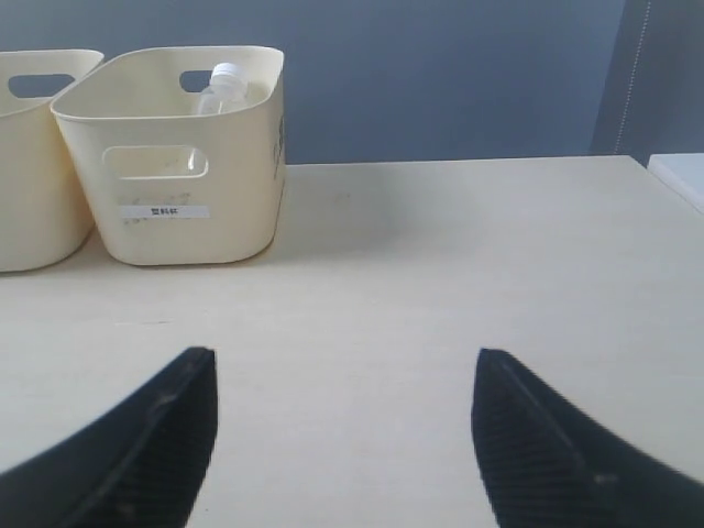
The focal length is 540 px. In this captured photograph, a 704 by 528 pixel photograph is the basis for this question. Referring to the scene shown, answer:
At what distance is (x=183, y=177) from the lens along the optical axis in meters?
0.43

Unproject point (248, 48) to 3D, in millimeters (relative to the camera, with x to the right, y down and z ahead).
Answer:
(-114, -215, 609)

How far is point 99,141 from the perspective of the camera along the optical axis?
16.19 inches

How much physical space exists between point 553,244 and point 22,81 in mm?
645

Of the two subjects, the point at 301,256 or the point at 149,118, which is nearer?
the point at 149,118

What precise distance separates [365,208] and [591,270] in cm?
22.5

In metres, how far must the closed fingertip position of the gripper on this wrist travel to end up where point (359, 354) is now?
0.27

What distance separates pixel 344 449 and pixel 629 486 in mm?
268

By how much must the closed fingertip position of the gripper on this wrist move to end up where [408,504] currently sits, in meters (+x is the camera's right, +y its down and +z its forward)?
(0.031, 0.107, 0.168)

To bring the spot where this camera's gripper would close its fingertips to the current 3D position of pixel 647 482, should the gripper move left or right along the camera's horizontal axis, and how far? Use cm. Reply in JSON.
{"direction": "right", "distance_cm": 3.9}

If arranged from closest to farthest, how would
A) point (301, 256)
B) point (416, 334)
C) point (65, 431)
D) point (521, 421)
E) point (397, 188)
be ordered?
point (521, 421)
point (65, 431)
point (416, 334)
point (301, 256)
point (397, 188)

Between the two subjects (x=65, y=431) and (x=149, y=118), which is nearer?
(x=65, y=431)

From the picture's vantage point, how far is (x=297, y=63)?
90.0cm

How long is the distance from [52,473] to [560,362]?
1.174ft

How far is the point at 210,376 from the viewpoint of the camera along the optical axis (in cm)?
11.2

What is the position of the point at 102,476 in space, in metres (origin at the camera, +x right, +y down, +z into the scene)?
(-0.031, 0.030, 0.069)

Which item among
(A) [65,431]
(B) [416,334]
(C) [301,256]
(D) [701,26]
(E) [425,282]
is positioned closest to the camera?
(A) [65,431]

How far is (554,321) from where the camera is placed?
0.41m

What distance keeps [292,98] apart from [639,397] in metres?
0.73

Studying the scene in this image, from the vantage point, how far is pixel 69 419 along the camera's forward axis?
1.125ft

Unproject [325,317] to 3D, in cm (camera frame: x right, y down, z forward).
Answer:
(-1.9, 5.9, 42.0)

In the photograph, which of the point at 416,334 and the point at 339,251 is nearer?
the point at 416,334

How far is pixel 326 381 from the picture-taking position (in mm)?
363

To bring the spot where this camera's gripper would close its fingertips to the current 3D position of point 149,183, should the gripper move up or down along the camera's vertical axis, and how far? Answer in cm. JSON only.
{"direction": "up", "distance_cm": 7.8}

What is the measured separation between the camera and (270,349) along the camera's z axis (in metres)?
0.39

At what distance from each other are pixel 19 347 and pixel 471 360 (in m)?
0.33

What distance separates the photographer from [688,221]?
531 millimetres
